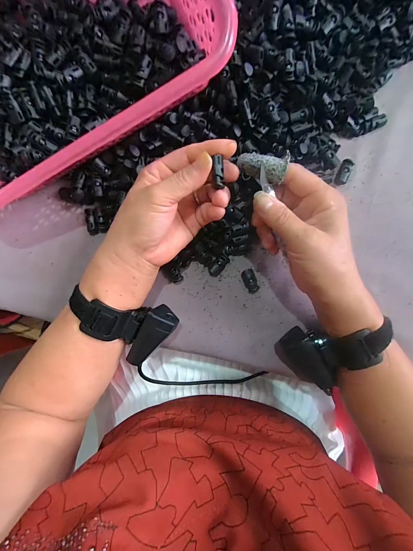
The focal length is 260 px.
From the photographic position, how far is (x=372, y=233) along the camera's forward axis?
309mm

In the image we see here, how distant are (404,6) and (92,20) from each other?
0.330m

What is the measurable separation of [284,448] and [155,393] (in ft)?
0.719

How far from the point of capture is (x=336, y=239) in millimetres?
216

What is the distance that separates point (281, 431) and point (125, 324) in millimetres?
209

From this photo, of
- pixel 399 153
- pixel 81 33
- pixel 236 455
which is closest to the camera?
pixel 236 455

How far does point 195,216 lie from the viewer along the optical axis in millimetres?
267

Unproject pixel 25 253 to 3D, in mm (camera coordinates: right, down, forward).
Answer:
(-219, -22, 330)

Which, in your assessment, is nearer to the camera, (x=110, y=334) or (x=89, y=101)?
(x=110, y=334)

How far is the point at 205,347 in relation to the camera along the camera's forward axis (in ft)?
0.995

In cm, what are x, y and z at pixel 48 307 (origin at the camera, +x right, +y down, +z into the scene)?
(-18.8, 4.2, 31.6)

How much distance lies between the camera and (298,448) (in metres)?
0.211

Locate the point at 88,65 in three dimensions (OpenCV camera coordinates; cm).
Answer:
(-11.4, -20.0, 27.9)

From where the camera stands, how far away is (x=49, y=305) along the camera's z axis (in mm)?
317

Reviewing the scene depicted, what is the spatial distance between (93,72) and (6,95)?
0.289ft

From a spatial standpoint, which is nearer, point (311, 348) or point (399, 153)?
point (311, 348)

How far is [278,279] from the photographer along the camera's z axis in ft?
1.016

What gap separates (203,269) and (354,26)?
298 mm

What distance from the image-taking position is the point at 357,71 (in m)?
0.305

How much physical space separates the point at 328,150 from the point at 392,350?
22.4cm

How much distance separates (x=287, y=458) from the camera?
20.0 centimetres

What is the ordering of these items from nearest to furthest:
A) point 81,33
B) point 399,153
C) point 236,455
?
point 236,455
point 81,33
point 399,153

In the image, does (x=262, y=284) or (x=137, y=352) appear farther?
(x=262, y=284)
